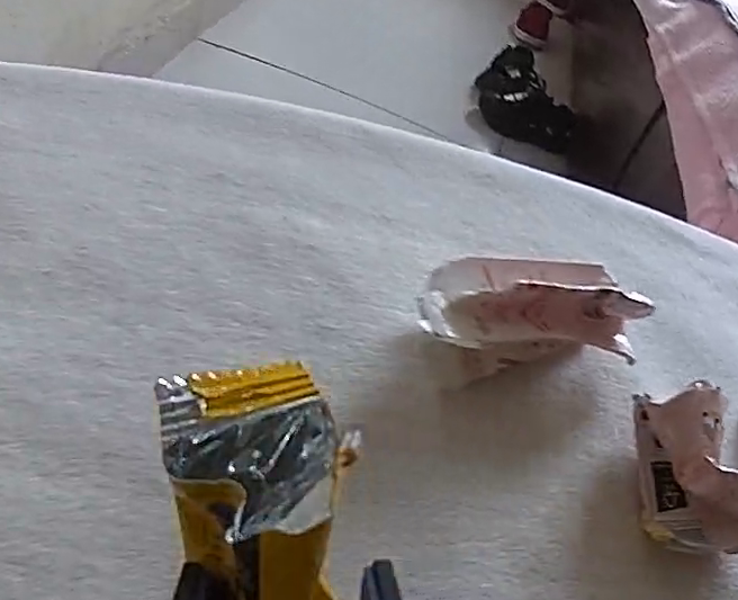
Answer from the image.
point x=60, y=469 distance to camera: 18.6 centimeters
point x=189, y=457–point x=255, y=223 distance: 18.5 centimeters
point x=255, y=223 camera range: 27.8 centimeters
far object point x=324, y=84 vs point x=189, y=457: point x=324, y=84
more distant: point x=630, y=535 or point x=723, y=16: point x=723, y=16
